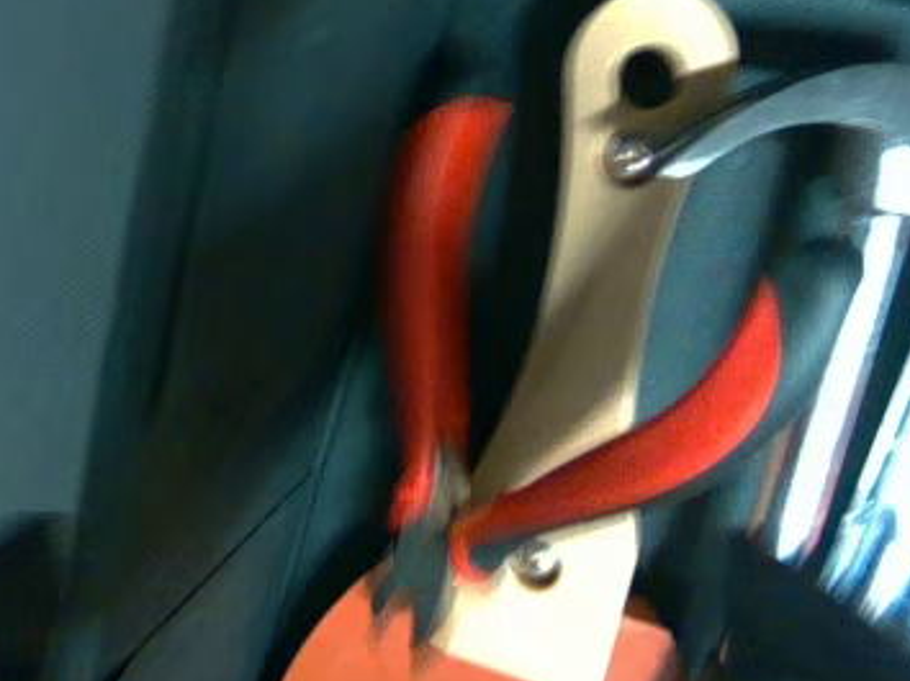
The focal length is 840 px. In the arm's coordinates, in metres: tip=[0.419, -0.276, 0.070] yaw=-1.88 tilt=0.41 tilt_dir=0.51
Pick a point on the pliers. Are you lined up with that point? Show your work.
Pliers: at (641, 468)
Spot straight below the gripper: (491, 394)
Offset right in the image ≈ 0.027 m
Offset up in the image ≈ -0.002 m
Image right, in the arm's axes = (cos(yaw), sin(yaw)) = (cos(-1.88), sin(-1.88)) = (-0.304, -0.953)
Image up, in the arm's axes = (-sin(yaw), cos(yaw)) = (0.953, -0.304)
Move = offset right × image right + offset up × image up = 0.027 × (-0.304, -0.953) + (-0.002) × (0.953, -0.304) = (-0.010, -0.025) m
Goal = tip + move = (0.419, -0.276) + (-0.010, -0.025) = (0.409, -0.301) m
Distance to move = √((-0.010)² + (-0.025)²) = 0.027 m
Lined up (within 0.02 m)? 0.027 ≥ 0.02, so no
